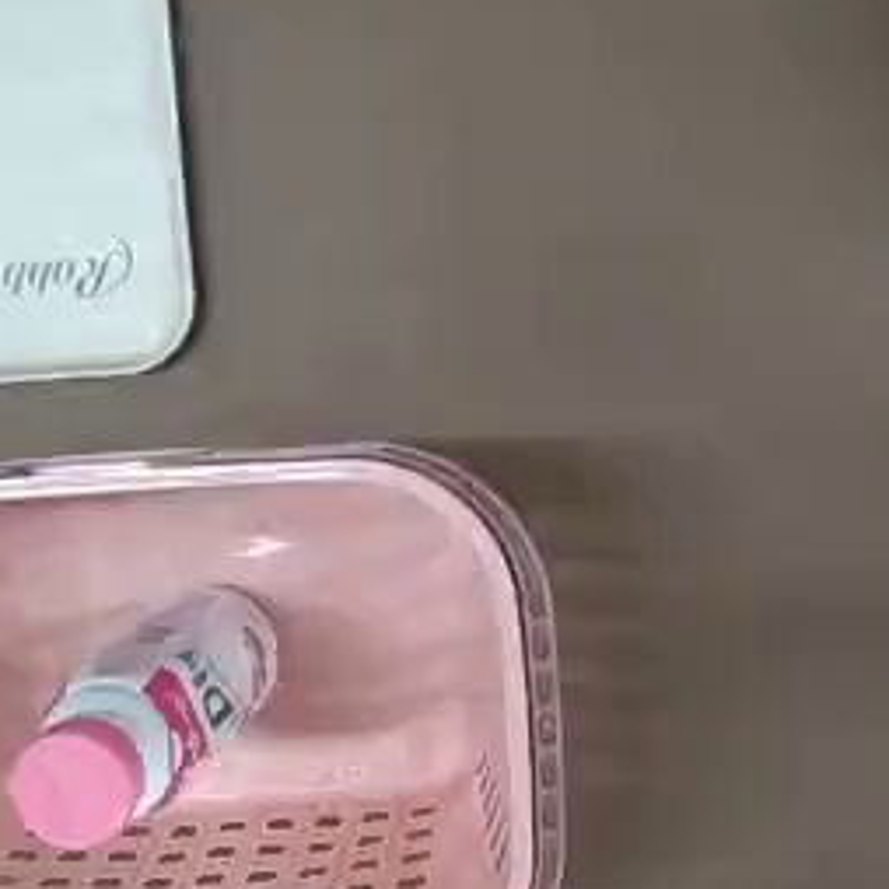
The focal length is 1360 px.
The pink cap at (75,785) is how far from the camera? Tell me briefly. The pink cap at (75,785) sits 43.3 centimeters from the camera.
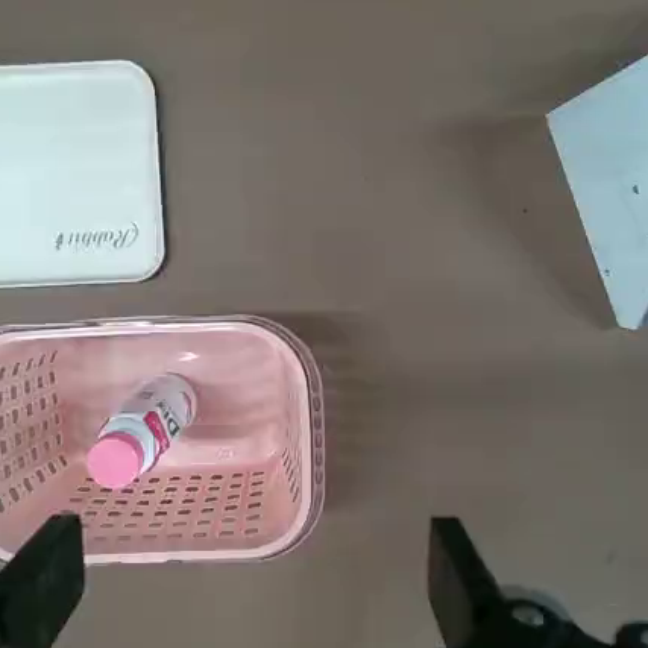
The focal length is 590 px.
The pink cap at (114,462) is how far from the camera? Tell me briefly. The pink cap at (114,462) sits 43.2 centimeters from the camera.
